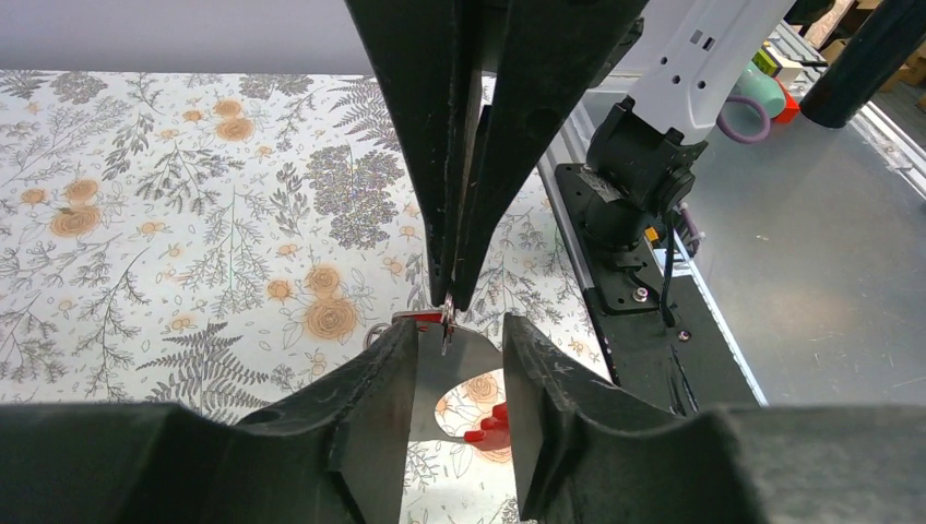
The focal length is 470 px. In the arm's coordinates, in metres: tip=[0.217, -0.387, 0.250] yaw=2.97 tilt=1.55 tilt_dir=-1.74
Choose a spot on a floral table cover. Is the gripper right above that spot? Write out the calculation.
Floral table cover: pixel (213, 245)
Going straight down, the gripper lands at: (430, 498)
Gap right in the image ≈ -0.214 m
Gap up in the image ≈ 0.211 m
Image right, in the arm's axes = (cos(yaw), sin(yaw)) = (cos(2.97), sin(2.97)) = (-0.985, 0.171)
Image up, in the arm's axes = (-sin(yaw), cos(yaw)) = (-0.171, -0.985)
Move = gap right × image right + gap up × image up = -0.214 × (-0.985, 0.171) + 0.211 × (-0.171, -0.985) = (0.175, -0.244) m
New position = tip + move = (0.217, -0.387) + (0.175, -0.244) = (0.392, -0.631) m
Distance to move = √(0.175² + (-0.244)²) = 0.300 m
Lined up (within 0.02 m)? 0.300 ≥ 0.02, so no
